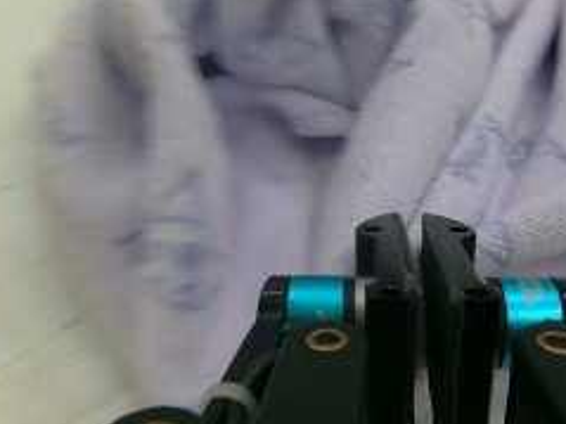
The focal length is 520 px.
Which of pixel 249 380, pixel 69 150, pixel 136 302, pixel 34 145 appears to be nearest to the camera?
pixel 249 380

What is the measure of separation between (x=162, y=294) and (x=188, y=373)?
0.092ft

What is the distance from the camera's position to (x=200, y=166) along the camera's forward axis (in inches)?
5.64

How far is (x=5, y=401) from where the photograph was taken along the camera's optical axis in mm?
133

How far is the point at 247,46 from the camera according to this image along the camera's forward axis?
0.582 feet

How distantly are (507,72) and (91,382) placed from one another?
156mm

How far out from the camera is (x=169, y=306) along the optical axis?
13.0 cm

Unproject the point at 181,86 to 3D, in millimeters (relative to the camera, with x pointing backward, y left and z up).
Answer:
(-150, 27, 35)

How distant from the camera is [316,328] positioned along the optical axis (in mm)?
75

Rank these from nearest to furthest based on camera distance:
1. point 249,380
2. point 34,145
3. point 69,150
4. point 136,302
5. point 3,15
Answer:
point 249,380, point 136,302, point 69,150, point 34,145, point 3,15

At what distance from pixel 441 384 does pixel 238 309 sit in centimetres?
6.3

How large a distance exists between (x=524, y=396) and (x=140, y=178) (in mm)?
127

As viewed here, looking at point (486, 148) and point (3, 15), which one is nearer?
point (486, 148)

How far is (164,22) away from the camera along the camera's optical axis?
0.161 meters

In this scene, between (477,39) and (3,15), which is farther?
(3,15)

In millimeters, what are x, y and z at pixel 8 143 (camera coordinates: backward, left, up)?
(-192, 92, 23)

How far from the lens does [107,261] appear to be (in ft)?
0.510

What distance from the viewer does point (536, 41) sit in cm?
17.4

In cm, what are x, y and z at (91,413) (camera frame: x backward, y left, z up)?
(-13.0, 4.6, -4.9)

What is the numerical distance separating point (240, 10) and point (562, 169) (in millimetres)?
113

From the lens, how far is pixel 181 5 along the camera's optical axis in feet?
0.546

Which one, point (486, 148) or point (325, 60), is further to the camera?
point (325, 60)

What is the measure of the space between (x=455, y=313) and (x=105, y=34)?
0.140 metres
